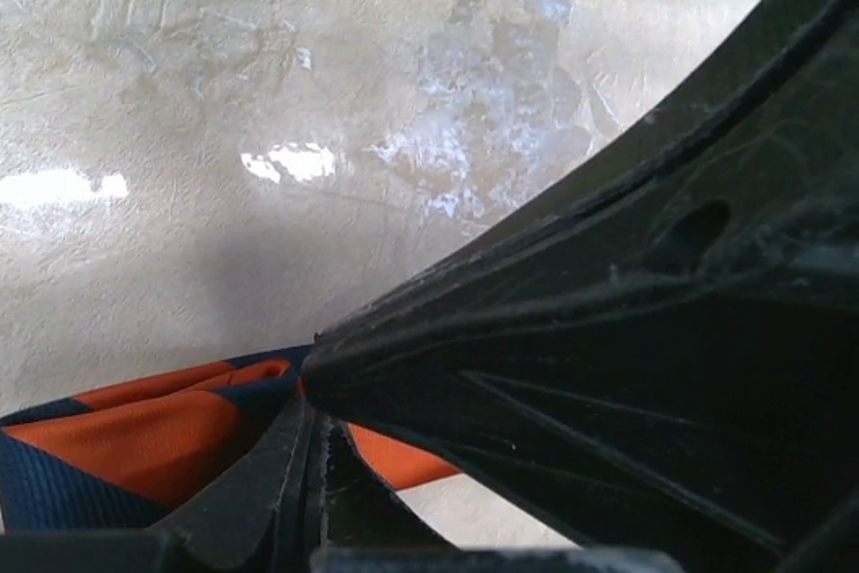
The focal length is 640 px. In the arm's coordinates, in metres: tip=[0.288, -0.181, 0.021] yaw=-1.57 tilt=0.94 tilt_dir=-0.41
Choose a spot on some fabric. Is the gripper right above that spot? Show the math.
Fabric: pixel (114, 456)
Going straight down, the gripper lands at: (315, 416)
Offset right in the picture ~ -0.047 m
Offset up in the picture ~ -0.002 m
Picture right, in the arm's axes = (cos(yaw), sin(yaw)) = (cos(-1.57), sin(-1.57)) = (0.001, -1.000)
Picture up, in the arm's axes = (-sin(yaw), cos(yaw)) = (1.000, 0.001)
Move = offset right * picture right + offset up * picture up = -0.047 * (0.001, -1.000) + (-0.002) * (1.000, 0.001) = (-0.002, 0.047) m
Target = tip + move = (0.288, -0.181) + (-0.002, 0.047) = (0.286, -0.134) m
Length of the move = sqrt((-0.002)**2 + 0.047**2) = 0.047 m
Lined up (within 0.02 m)? 0.047 >= 0.02, so no
